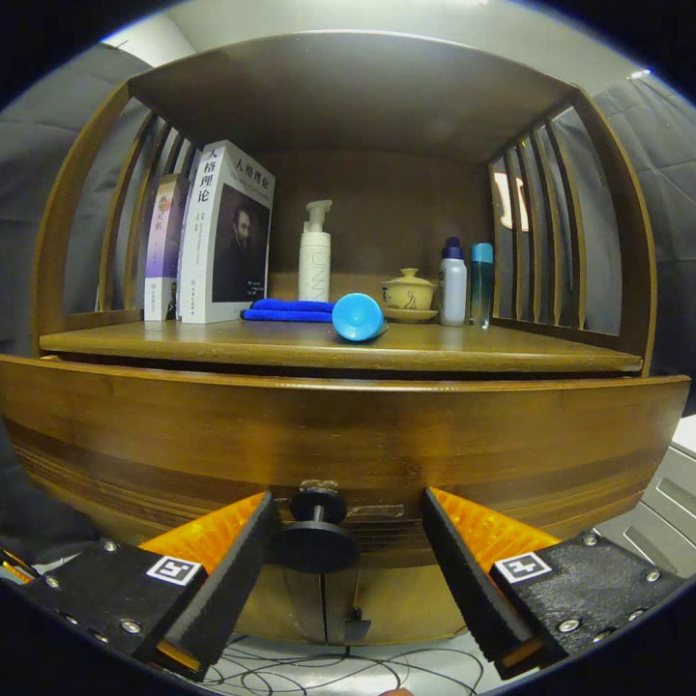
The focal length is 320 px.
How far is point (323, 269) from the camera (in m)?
0.428
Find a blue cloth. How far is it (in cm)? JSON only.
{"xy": [279, 305], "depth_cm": 38.8}
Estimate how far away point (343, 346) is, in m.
0.193
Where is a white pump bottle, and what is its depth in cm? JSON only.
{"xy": [313, 245], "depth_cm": 41.7}
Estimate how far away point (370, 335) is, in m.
0.202
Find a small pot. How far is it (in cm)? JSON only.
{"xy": [408, 291], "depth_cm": 40.5}
